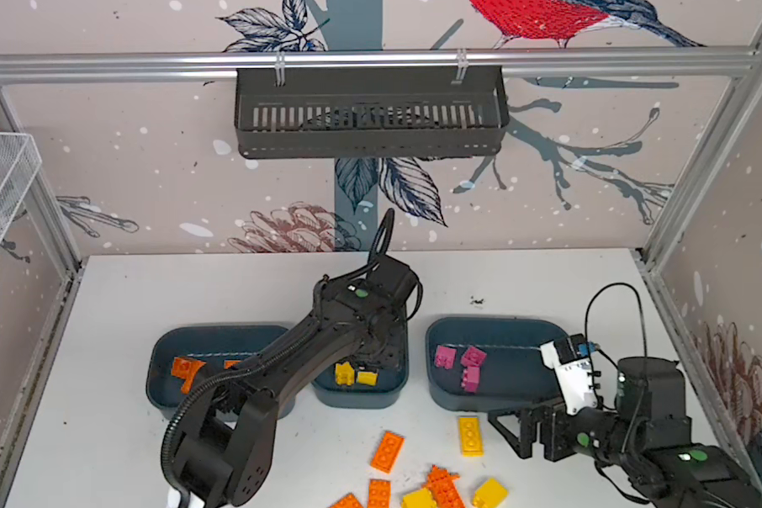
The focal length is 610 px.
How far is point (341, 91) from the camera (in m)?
0.955
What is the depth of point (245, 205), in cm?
120.3
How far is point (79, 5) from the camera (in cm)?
92.0
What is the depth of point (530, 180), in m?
1.166
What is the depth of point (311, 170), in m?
1.149
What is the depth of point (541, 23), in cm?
95.1
